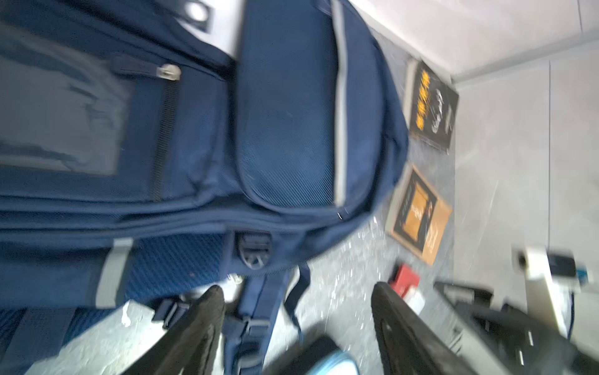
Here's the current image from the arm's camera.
Please tell me the depth of the bag located at x=227, y=130 as seen from the camera.
A) 26 millimeters B) 94 millimeters C) 180 millimeters D) 49 millimeters
Answer: C
What's the distance from my viewpoint to the spot at x=54, y=274?
A) 128 millimeters B) 239 millimeters
Answer: A
For this image, determine the depth of the spot at x=496, y=79.
A) 597 millimeters B) 1267 millimeters C) 870 millimeters
Answer: A
Is the spot at x=334, y=129 or is the brown book located at x=418, y=217 the farther one from the camera?
A) the spot at x=334, y=129 B) the brown book located at x=418, y=217
Answer: B
Tell me how far into the scene the spot at x=237, y=254 sits, measured from the camera.
A) 724 millimeters B) 374 millimeters C) 100 millimeters D) 194 millimeters
Answer: D
Estimate depth: the spot at x=280, y=57.
A) 204 millimeters B) 1316 millimeters C) 379 millimeters D) 707 millimeters
Answer: A
